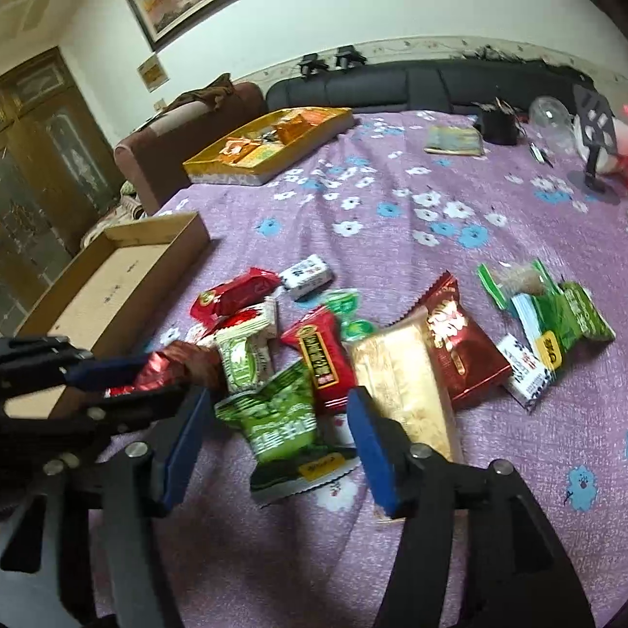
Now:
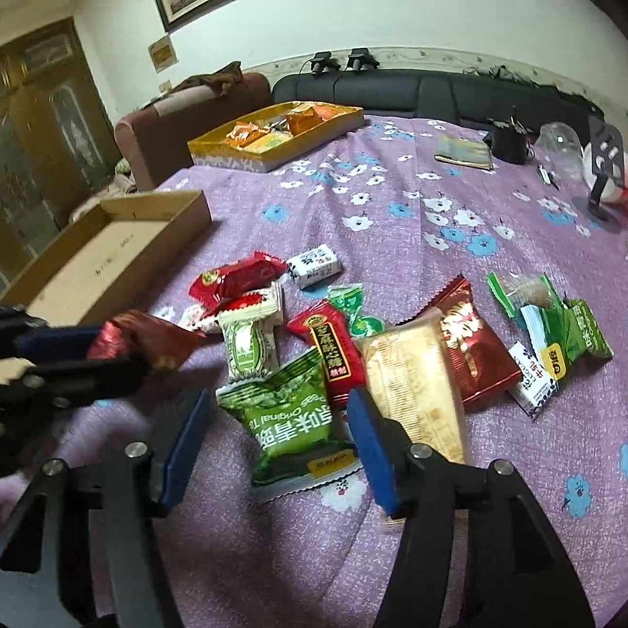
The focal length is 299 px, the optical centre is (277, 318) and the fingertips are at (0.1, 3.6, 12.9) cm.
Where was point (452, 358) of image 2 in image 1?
[439, 357]
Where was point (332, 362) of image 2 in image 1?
[320, 370]
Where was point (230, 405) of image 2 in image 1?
[226, 417]
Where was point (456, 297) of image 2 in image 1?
[440, 295]
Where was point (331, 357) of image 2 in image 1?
[319, 366]
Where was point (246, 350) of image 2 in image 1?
[241, 365]
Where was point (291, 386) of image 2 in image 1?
[282, 396]
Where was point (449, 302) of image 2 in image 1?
[434, 301]
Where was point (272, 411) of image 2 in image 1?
[263, 421]
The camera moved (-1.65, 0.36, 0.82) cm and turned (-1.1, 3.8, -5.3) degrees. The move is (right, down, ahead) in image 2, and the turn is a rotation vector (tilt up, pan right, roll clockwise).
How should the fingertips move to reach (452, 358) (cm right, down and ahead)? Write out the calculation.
In image 1: (439, 357)
Lens distortion: too large to triangulate
Depth by eye ≈ 11.3 cm
Right of the camera ≈ 7.7 cm
Down from the camera ≈ 1.7 cm
Offset = (right, down, depth) − fingertips = (7.7, 1.7, 11.3) − (0.1, 3.6, 12.9) = (7.6, -1.9, -1.6) cm
Between the fingers? no
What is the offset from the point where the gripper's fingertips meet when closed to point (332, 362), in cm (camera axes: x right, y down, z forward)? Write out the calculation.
In image 1: (320, 370)
Lens distortion: small
With the camera's turn undone = (320, 370) rotated by (1.1, -3.8, 5.3) degrees = (295, 367)
Disparity in x = 295 − 332 = -37 px
Pixels from centre = 295 − 277 = 18 px
Depth = (focal length × move right − pixels from centre × move ahead) ÷ disparity = (299 × (-1.65) − 18 × 0.82) ÷ (-37) = (-493.35 − 14.76) ÷ (-37) = -508.11 ÷ (-37) = 13.7 cm
Right of the camera = (x − centre x) × depth ÷ focal length = (332 − 277) × 13.7 ÷ 299 = 2.5 cm
Down from the camera = (y − centre y) × depth ÷ focal length = (362 − 318) × 13.7 ÷ 299 = 2.0 cm
Offset = (right, down, depth) − fingertips = (2.5, 2.0, 13.7) − (0.1, 3.6, 12.9) = (2.4, -1.6, 0.8) cm
Between the fingers? maybe
